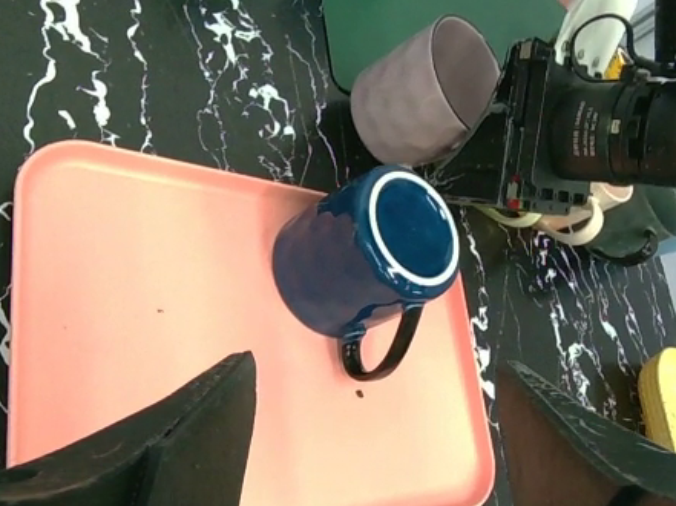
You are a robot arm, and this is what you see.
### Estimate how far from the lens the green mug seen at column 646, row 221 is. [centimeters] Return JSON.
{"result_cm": 58.4}

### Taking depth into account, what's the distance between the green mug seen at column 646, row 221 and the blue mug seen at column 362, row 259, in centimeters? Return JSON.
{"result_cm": 38.0}

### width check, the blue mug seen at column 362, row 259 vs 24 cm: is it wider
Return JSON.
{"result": false}

